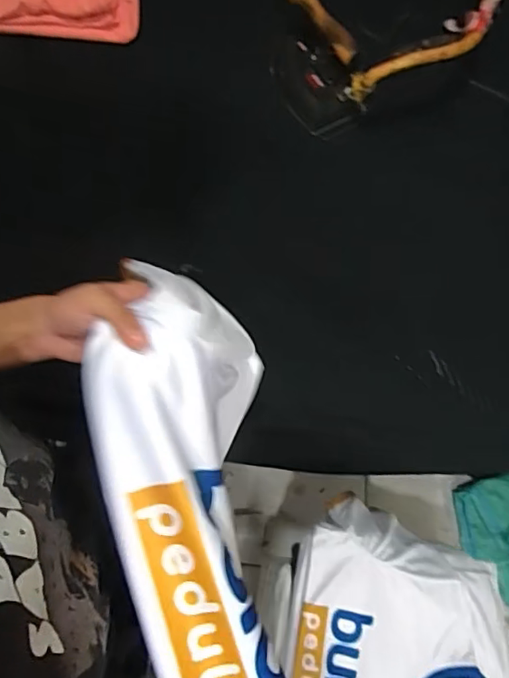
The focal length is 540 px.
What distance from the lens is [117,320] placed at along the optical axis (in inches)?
16.94

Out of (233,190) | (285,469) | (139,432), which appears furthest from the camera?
(285,469)

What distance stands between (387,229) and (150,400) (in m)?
0.62

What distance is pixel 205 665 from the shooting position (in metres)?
0.43

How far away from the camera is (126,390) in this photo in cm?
42.6

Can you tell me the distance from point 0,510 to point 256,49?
880 millimetres

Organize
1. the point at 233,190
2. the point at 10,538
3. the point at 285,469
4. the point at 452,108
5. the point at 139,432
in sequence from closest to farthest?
the point at 10,538, the point at 139,432, the point at 452,108, the point at 233,190, the point at 285,469

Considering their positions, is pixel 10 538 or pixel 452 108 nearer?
pixel 10 538

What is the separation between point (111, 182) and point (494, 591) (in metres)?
1.03

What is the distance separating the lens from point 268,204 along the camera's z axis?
0.96 m

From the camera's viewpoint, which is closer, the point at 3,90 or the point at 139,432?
the point at 139,432

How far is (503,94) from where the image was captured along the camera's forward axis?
2.913ft

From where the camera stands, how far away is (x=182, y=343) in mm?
441

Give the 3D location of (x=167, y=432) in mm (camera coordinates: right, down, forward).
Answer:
(-71, 74, 424)

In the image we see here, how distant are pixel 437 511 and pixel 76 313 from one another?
1.29m

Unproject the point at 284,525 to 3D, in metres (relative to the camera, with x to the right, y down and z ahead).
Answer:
(0.070, 0.477, 1.400)

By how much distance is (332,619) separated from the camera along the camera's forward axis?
3.195 ft

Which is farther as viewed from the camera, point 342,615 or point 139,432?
point 342,615

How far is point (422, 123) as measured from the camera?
85.8 centimetres

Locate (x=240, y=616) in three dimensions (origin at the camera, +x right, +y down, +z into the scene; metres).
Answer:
(-0.013, 0.220, 0.431)

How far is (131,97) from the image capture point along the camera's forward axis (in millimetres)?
903

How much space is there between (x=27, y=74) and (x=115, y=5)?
18.9cm

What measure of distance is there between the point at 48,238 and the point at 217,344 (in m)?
0.76
